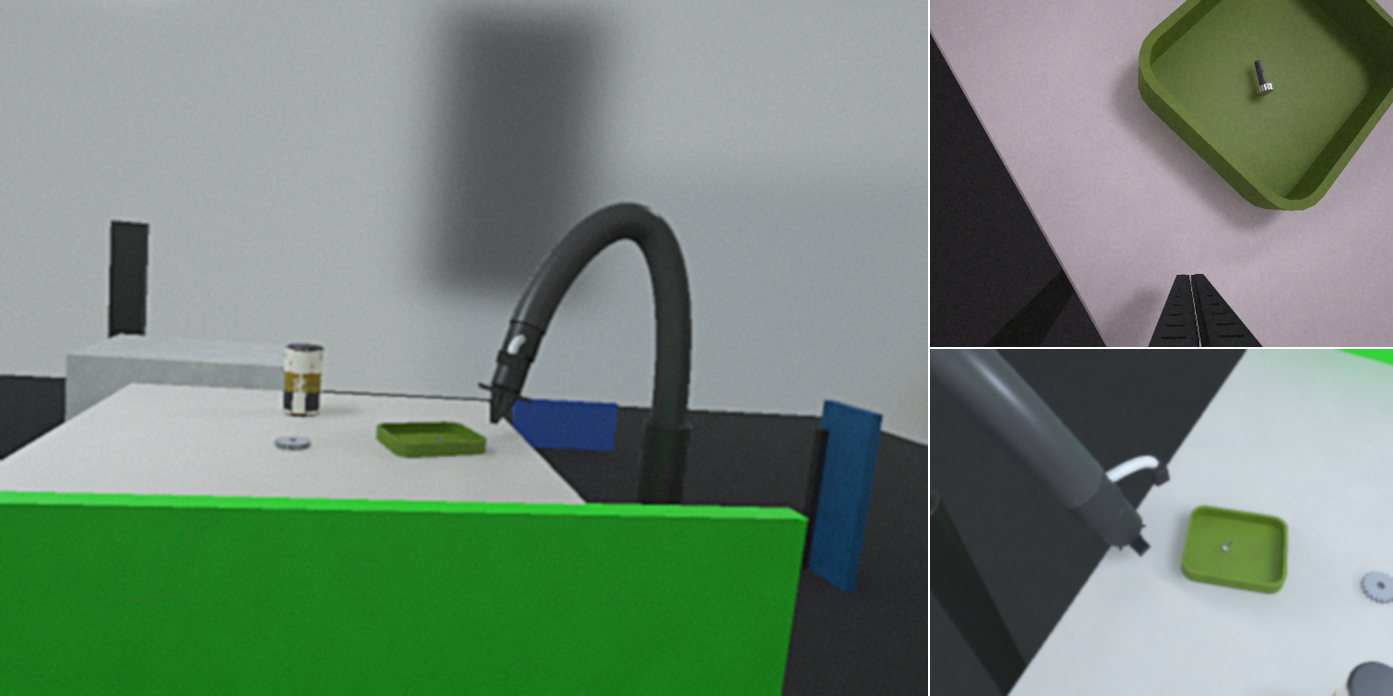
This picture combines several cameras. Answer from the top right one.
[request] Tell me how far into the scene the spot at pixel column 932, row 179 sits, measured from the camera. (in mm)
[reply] Around 834 millimeters.
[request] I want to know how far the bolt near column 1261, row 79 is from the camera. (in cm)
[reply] Around 13.5 centimeters.
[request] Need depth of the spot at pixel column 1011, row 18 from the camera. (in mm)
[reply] Around 128 millimeters.
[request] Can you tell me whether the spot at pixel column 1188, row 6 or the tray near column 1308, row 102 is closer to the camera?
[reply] The spot at pixel column 1188, row 6.
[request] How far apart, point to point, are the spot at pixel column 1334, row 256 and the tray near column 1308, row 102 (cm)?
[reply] Around 10.1 centimeters.
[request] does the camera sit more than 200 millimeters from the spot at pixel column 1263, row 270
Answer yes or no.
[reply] No.
